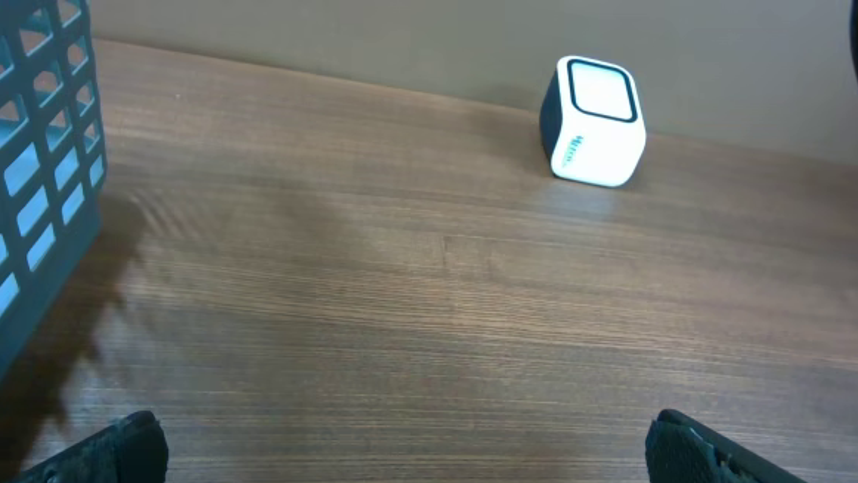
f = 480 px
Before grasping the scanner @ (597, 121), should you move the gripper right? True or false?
True
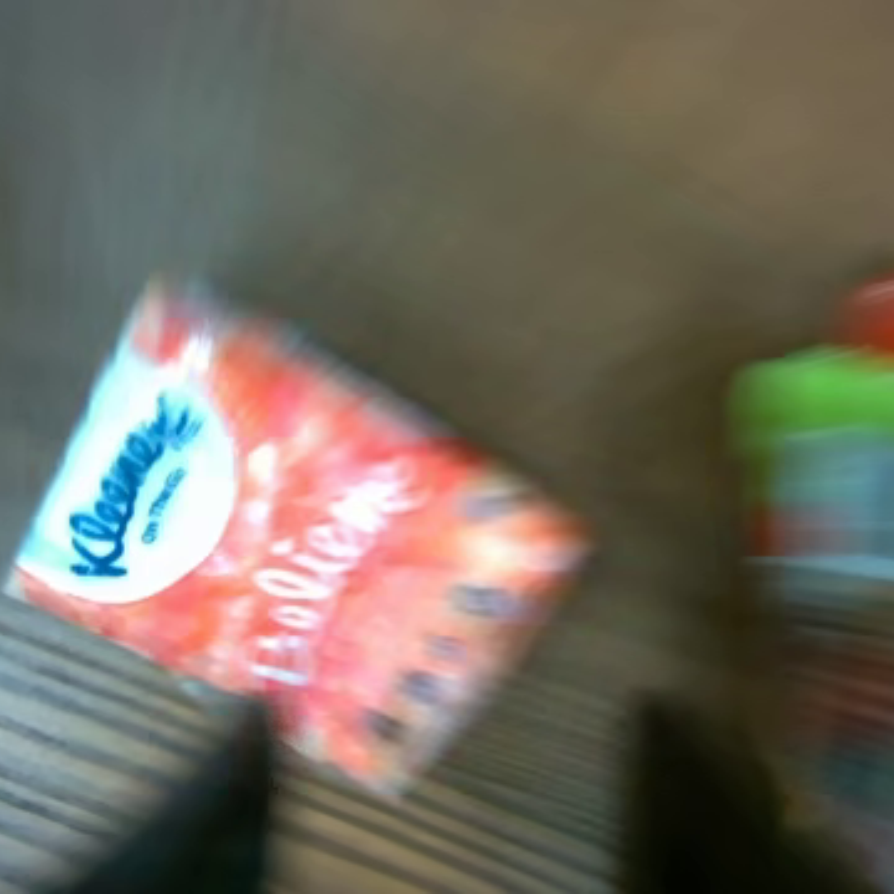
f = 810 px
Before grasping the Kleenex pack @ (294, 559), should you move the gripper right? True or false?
False
